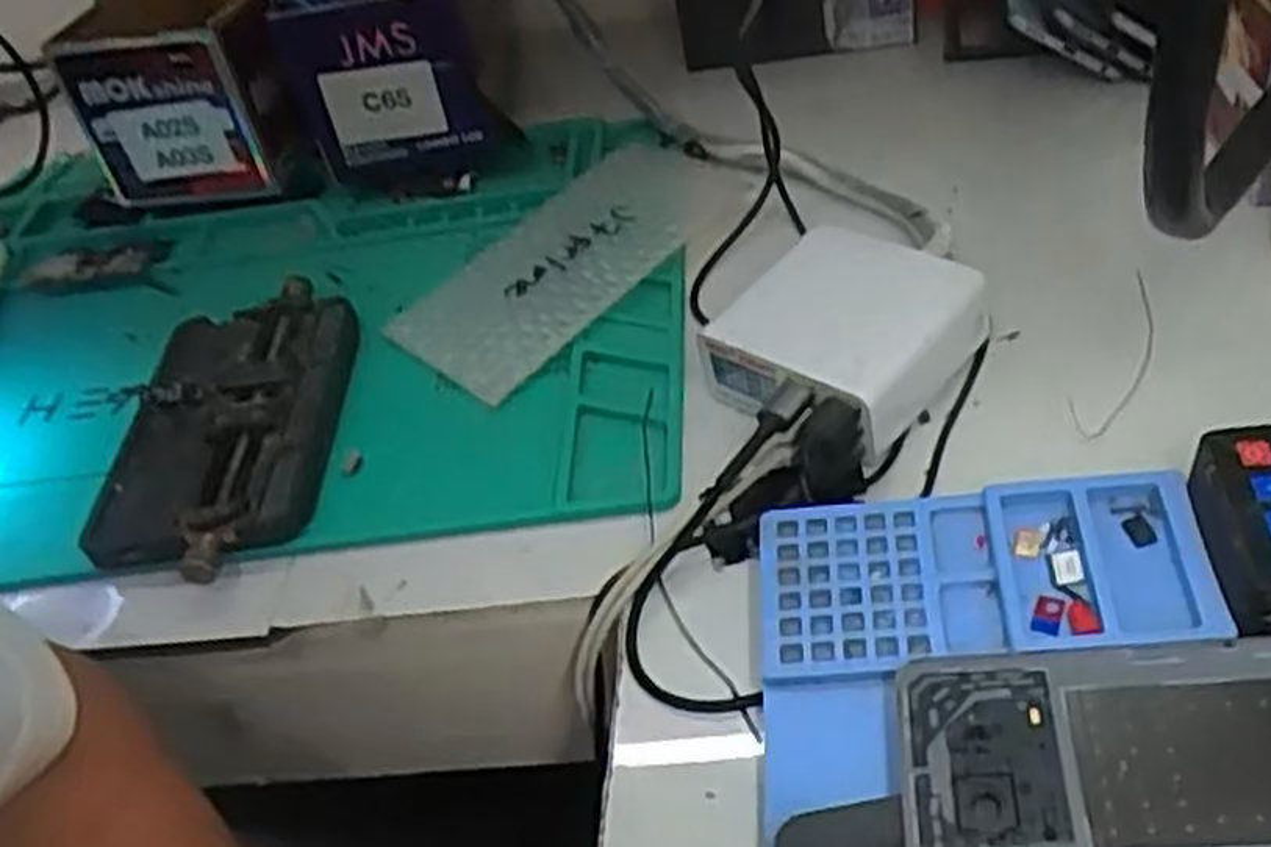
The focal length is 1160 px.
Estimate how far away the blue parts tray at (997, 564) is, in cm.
38.9
